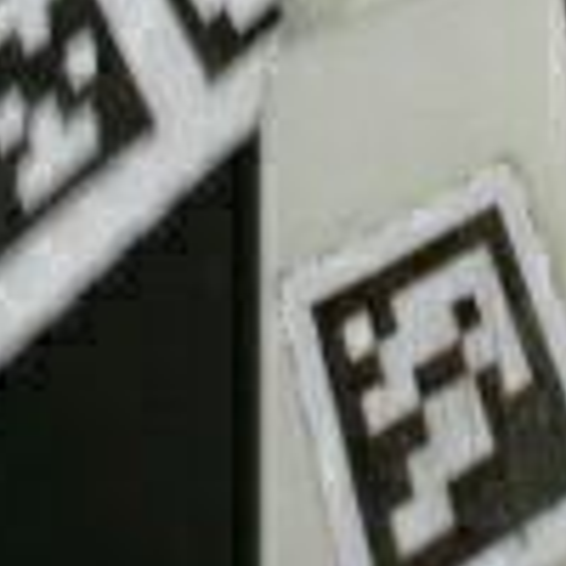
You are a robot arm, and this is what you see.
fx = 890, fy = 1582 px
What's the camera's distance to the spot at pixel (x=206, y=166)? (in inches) 8.4
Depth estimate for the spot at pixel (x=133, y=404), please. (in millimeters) 196
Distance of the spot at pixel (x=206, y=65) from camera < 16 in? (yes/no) Yes
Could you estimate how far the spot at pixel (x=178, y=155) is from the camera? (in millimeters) 214
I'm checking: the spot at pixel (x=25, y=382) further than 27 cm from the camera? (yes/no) No
